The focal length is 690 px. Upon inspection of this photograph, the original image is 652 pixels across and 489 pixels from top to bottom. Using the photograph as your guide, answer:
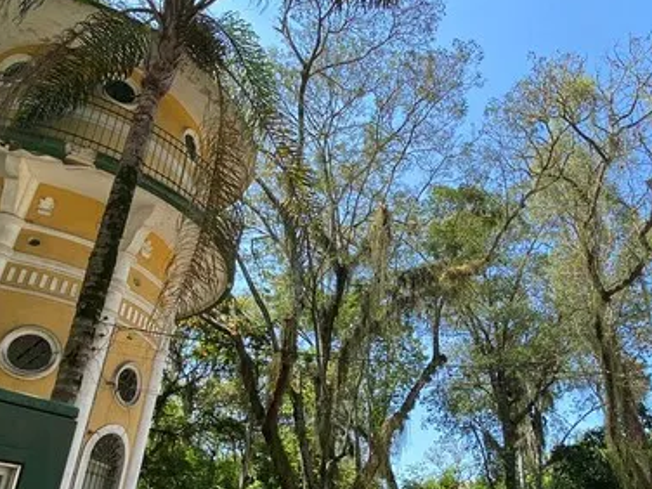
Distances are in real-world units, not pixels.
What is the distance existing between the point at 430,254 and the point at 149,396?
33.1ft

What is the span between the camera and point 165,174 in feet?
38.2

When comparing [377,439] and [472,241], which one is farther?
[472,241]

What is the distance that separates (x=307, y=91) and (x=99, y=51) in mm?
8948

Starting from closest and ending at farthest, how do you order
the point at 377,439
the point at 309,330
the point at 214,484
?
1. the point at 377,439
2. the point at 309,330
3. the point at 214,484

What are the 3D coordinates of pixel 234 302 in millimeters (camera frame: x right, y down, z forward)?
(-2604, 1754, 20735)

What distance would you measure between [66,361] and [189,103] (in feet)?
23.6

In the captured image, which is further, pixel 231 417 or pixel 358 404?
pixel 231 417

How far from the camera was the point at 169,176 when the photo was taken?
1171cm

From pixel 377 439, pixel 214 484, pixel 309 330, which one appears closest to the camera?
pixel 377 439

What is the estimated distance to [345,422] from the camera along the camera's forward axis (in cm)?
1862

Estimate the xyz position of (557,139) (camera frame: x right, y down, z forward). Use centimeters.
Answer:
(733, -328, 2136)

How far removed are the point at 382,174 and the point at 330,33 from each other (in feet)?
12.0

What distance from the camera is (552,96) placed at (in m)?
21.5

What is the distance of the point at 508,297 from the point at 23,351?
19.0m

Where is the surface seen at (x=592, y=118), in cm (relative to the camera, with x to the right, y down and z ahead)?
(843, -395, 2131)

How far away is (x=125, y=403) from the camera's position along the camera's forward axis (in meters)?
11.4

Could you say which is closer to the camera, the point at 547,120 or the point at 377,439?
the point at 377,439

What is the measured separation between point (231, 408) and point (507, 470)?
12.3 m

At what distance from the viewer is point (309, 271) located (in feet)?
55.6

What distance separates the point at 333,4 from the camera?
9.85m

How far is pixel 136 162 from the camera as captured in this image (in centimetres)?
817

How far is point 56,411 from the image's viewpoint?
421 cm
